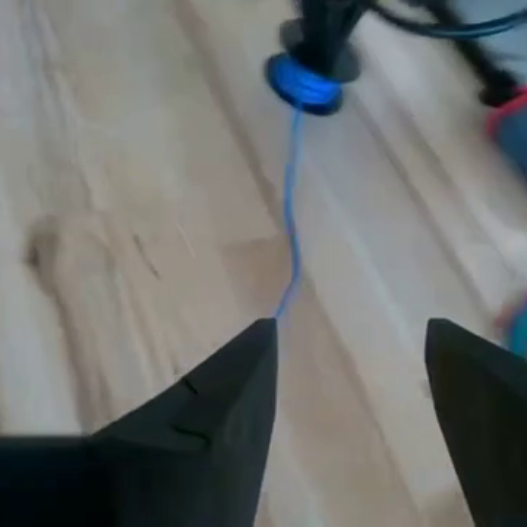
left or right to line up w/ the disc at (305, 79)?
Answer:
left
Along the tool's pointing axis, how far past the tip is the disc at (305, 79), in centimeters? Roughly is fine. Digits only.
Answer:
27
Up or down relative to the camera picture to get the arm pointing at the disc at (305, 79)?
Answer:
up
